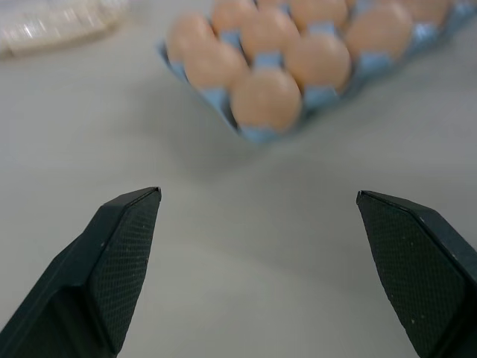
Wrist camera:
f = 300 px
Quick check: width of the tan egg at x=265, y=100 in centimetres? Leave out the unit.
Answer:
4.5
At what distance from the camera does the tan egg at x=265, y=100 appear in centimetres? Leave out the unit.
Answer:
19.1
